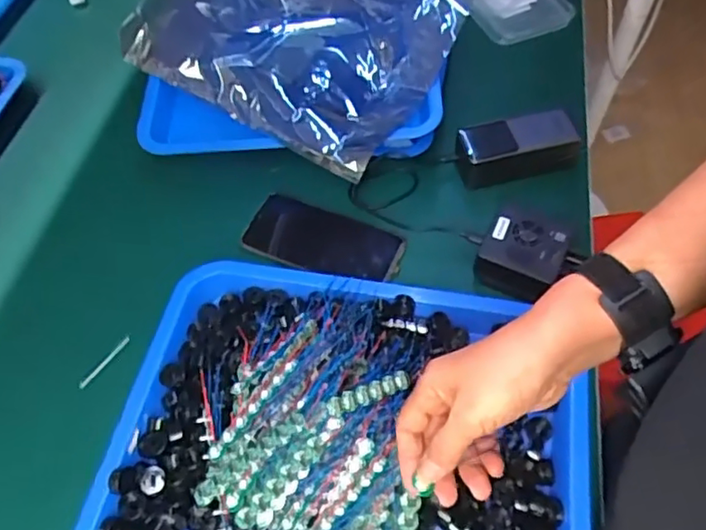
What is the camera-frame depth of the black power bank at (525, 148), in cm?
66.7
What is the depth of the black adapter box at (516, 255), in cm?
59.6
